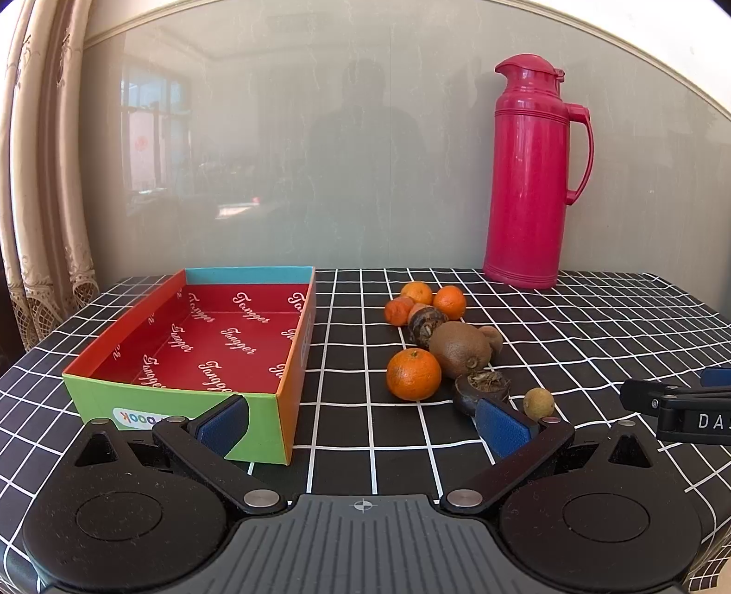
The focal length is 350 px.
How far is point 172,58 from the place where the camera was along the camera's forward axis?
45.0 centimetres

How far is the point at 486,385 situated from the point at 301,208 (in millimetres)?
445

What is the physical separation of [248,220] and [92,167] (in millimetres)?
383

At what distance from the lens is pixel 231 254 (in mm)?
591

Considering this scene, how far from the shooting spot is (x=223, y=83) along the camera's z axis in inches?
19.00

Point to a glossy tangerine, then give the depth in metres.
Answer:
[413, 374], 0.246 metres

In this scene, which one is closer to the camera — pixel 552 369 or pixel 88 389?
pixel 88 389

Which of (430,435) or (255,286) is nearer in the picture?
(430,435)

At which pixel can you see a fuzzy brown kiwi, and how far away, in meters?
(459, 348), 0.268 meters

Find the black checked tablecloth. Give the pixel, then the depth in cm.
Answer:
(595, 319), 39.6 cm

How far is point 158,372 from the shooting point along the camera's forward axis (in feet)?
0.89

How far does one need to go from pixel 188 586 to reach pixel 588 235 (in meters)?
0.76

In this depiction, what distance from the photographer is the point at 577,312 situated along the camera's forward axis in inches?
16.48

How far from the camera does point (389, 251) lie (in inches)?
23.71

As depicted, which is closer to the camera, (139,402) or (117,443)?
(117,443)

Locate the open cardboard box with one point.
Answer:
[290, 412]

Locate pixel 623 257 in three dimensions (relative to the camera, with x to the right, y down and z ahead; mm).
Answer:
(578, -97, 614)

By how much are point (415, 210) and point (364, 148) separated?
0.14 metres

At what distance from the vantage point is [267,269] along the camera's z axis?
1.258 feet

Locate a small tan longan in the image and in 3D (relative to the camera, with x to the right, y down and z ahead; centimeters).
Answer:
[538, 403], at (12.9, 7.7, 22.4)

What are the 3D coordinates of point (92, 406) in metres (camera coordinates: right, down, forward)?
(-0.184, 0.070, 0.171)

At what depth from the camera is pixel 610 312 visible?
0.42 meters
